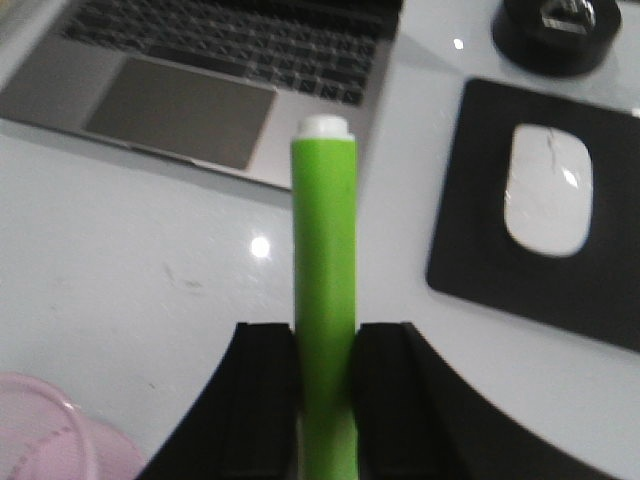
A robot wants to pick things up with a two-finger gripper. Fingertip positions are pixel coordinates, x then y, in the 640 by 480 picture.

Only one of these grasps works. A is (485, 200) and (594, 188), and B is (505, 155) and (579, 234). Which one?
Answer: A

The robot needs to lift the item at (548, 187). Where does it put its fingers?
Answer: [[486, 180], [596, 206]]

